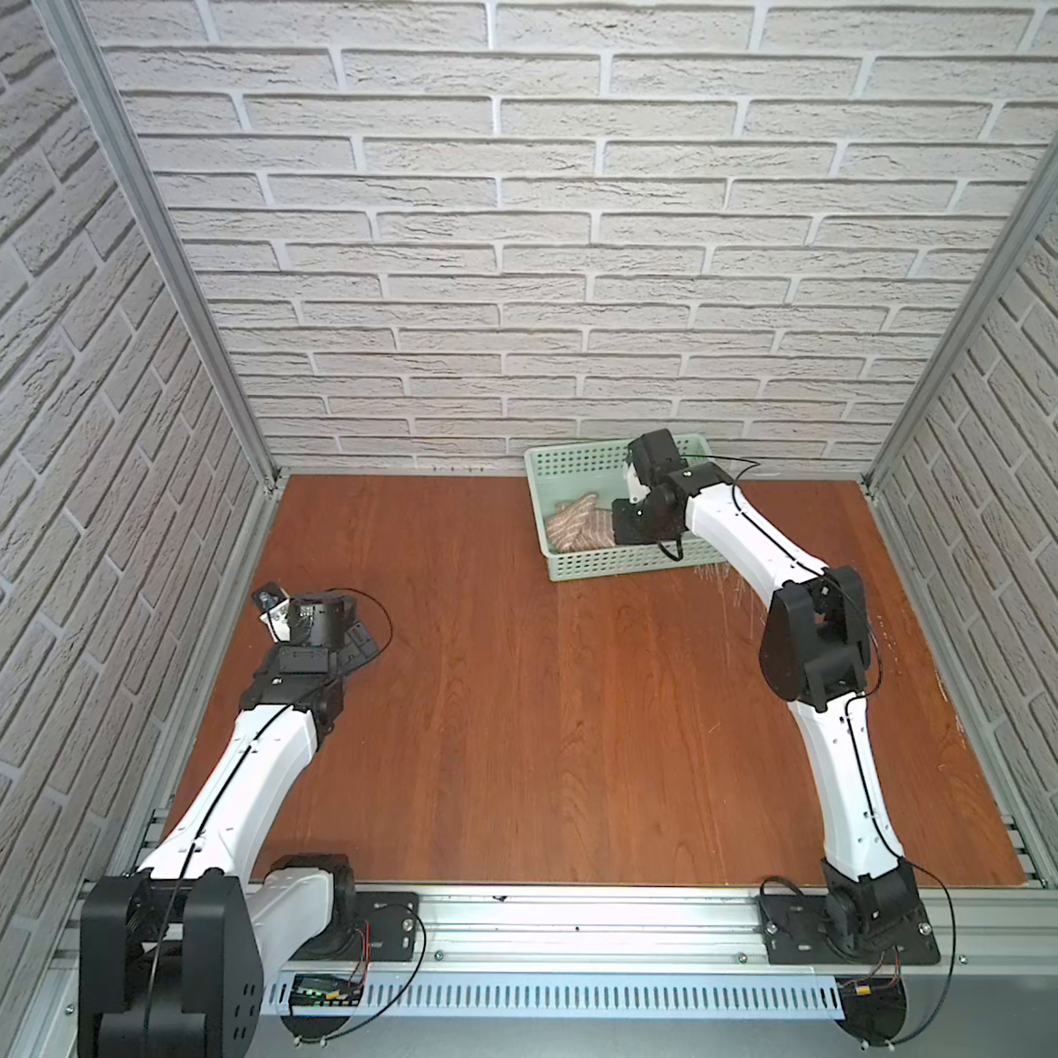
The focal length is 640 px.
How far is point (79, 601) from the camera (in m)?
0.760
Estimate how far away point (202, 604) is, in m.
1.050
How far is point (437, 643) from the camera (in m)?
1.007
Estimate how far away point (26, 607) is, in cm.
67.9
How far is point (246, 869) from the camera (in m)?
0.463
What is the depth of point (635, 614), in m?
1.040
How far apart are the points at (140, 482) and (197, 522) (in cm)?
16.2
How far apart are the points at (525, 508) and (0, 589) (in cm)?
67.7
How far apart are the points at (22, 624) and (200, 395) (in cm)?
48.9
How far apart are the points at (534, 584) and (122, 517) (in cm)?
59.6
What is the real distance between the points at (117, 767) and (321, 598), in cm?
43.8
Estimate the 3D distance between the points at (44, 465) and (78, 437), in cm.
6.5
